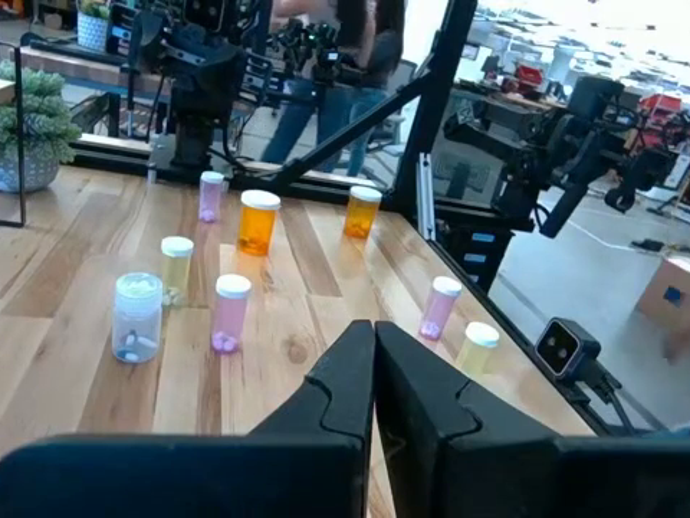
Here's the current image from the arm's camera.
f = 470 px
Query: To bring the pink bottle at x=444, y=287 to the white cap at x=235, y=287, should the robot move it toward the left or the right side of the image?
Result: left
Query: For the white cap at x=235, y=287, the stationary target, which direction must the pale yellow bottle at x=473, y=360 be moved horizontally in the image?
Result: left
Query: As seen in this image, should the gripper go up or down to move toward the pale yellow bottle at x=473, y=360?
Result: down
